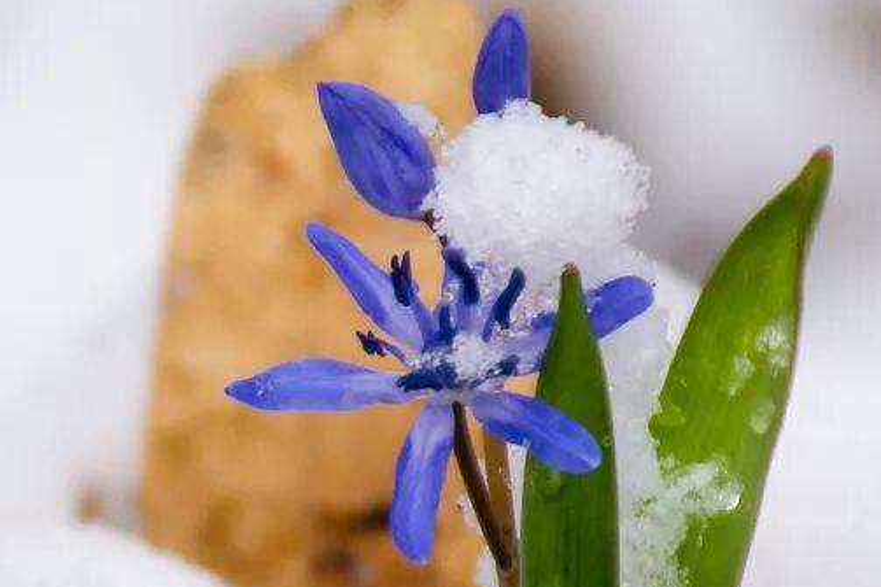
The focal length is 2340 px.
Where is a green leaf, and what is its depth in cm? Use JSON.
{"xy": [727, 428], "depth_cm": 12.4}
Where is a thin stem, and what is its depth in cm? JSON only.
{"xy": [501, 551], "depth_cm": 12.3}
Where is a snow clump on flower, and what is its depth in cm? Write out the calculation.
Position in the image: (540, 200)
Edges: (438, 165), (631, 232)
Span in pixels = √((631 − 438)² + (232 − 165)²) = 204 px
Real span ≈ 1.0 cm
Distance from the camera = focal length × real span / span in pixels = 2340 × 1.0 / 204 = 11.5 cm
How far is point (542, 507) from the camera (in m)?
0.118
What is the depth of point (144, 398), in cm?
17.1
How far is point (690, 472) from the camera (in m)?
0.125
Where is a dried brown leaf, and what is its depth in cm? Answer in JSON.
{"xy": [284, 311], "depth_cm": 16.5}
